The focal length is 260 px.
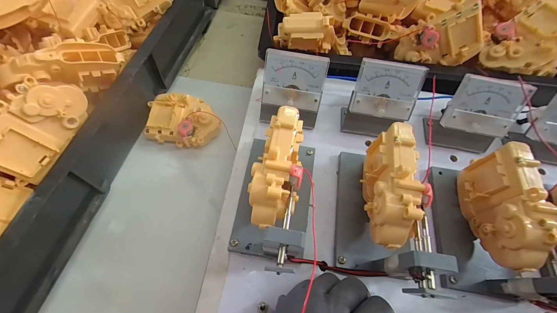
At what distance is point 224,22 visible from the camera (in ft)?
1.67

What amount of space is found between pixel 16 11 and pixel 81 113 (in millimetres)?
135

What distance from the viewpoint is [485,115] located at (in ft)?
0.88

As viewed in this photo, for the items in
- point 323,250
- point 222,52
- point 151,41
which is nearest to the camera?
point 323,250

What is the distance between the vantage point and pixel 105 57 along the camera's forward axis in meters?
0.28

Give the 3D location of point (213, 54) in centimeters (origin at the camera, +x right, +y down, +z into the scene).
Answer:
(-11.8, -18.5, 46.7)

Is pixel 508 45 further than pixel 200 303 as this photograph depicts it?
Yes

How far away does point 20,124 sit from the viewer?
0.23 m

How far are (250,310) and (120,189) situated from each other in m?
0.22

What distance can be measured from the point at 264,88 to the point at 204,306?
0.21 metres

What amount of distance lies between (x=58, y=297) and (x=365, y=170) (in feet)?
1.15

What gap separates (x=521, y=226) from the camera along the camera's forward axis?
0.19 metres

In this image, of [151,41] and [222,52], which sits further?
[222,52]

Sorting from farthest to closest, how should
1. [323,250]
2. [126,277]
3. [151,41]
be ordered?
[151,41] → [126,277] → [323,250]

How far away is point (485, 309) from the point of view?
0.23 m

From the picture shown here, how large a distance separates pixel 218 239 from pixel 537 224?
25.2 centimetres

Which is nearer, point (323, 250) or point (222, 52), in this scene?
point (323, 250)

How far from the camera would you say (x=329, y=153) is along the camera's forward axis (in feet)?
0.96

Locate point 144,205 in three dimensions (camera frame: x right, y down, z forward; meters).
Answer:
(-0.167, 0.061, 0.320)

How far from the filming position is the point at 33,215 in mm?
222

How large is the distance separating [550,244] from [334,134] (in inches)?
7.75

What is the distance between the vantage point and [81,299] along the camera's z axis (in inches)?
10.90

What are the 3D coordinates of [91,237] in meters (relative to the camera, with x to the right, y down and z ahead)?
(-0.220, 0.096, 0.303)
